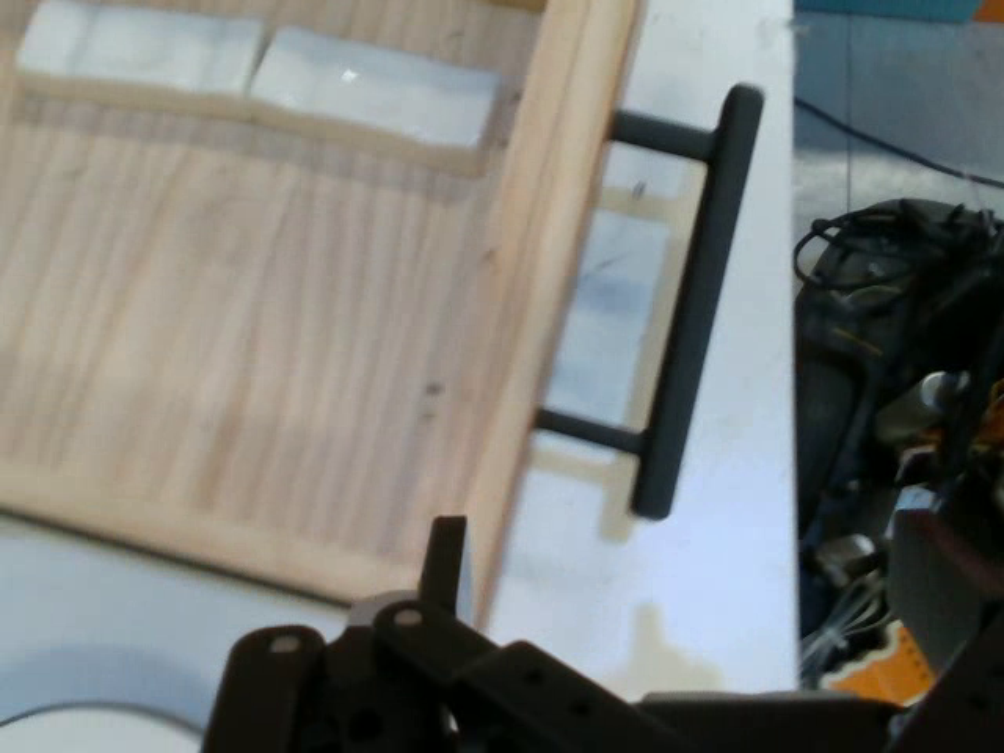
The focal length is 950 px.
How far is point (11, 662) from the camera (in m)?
0.41
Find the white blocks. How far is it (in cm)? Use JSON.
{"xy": [259, 71], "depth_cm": 41.6}
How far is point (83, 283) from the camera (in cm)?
42.1
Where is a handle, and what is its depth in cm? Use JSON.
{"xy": [691, 314], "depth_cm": 34.9}
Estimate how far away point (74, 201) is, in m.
0.43
